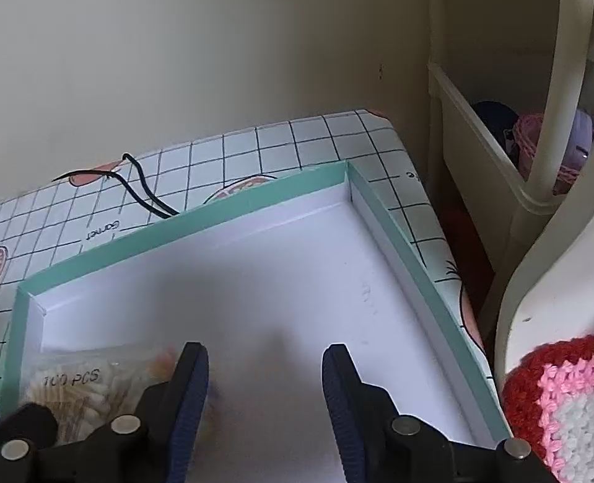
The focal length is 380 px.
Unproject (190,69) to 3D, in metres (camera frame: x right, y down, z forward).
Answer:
(-0.102, -0.172, 0.341)

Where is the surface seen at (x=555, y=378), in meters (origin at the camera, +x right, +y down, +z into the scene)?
(0.128, 0.065, 0.146)

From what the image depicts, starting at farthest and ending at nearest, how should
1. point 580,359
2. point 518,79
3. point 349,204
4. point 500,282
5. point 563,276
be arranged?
point 518,79 > point 500,282 > point 349,204 > point 580,359 > point 563,276

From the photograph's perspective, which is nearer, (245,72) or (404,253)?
(404,253)

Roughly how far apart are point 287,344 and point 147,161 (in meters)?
0.219

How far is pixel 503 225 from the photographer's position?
256 mm

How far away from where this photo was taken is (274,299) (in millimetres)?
197

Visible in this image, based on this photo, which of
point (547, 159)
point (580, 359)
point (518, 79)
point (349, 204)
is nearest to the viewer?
point (580, 359)

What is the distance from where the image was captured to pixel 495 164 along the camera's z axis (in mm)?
245

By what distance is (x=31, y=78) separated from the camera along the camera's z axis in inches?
12.17

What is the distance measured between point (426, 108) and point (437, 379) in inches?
12.75

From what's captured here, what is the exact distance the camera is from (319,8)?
30.7 centimetres

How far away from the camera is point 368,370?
165 mm

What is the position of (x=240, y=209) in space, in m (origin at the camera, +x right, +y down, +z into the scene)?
(-0.033, -0.018, 0.218)

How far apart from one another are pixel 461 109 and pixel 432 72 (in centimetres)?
8.0

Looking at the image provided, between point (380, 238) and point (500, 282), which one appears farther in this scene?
point (500, 282)

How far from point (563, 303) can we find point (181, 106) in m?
0.373

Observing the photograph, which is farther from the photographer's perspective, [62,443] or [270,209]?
[270,209]

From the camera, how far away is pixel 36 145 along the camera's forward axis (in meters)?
0.371

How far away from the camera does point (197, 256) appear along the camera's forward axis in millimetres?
224

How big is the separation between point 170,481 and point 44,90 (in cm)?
41.8

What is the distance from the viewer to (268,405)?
6.35 inches

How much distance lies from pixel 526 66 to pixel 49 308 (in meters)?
0.494
